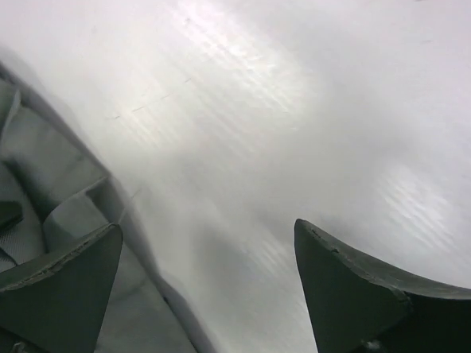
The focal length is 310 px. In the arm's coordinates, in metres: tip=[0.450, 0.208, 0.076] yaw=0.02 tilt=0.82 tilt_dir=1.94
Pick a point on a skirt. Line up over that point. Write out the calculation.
Skirt: at (50, 171)
Spot straight below the gripper: (233, 210)
Error right in the image ~ -0.124 m
Error up in the image ~ 0.023 m
Image right, in the arm's axes = (cos(yaw), sin(yaw)) = (cos(0.02), sin(0.02)) = (1.000, 0.020)
Image up, in the arm's axes = (-sin(yaw), cos(yaw)) = (-0.020, 1.000)
Move = error right * image right + error up * image up = -0.124 * (1.000, 0.020) + 0.023 * (-0.020, 1.000) = (-0.124, 0.021) m
New position = tip + move = (0.450, 0.208) + (-0.124, 0.021) = (0.326, 0.229) m
Distance to move = sqrt((-0.124)**2 + 0.021**2) = 0.126 m
Already lined up (within 0.02 m)? 0.126 >= 0.02, so no
